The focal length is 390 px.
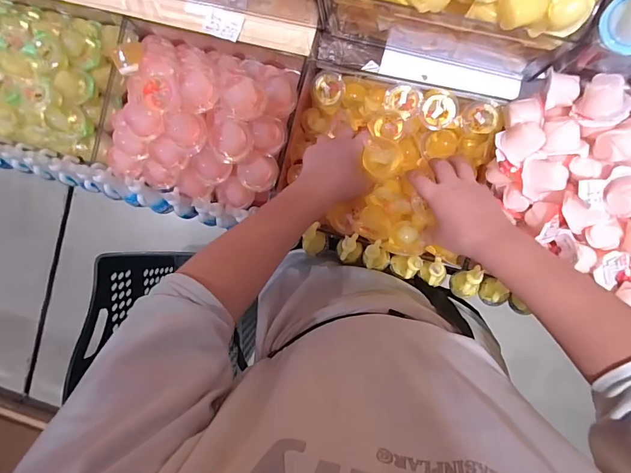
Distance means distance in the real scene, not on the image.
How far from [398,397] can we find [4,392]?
2114mm

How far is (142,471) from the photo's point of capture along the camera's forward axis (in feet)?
0.734

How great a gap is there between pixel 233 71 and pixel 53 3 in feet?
1.302

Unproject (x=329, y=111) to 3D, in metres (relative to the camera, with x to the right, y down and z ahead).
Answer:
(0.023, -0.202, 0.630)

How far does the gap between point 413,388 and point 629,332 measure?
0.207m

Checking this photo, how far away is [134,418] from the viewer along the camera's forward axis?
25.3 centimetres

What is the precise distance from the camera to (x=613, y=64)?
18.10 inches

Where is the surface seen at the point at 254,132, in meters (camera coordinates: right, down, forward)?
(-0.084, -0.143, 0.537)

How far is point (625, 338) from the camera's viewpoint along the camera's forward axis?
33.8 centimetres

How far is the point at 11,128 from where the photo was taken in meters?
0.690

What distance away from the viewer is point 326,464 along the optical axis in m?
0.229

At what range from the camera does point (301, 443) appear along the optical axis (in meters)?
0.244

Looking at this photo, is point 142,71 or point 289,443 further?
point 142,71

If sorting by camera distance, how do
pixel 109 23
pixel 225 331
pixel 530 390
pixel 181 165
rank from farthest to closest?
1. pixel 530 390
2. pixel 109 23
3. pixel 181 165
4. pixel 225 331

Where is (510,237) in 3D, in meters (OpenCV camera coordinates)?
(0.218, 0.001, 0.436)

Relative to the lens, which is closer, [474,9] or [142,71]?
[474,9]

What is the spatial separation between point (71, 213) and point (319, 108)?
58.64 inches

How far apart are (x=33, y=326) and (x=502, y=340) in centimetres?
200.0

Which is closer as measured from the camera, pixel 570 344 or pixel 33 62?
pixel 570 344

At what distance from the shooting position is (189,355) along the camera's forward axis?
1.036ft

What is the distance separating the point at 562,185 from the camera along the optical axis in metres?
0.490

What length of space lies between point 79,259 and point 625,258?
184.1 cm

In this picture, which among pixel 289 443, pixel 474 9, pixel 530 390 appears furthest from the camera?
pixel 530 390
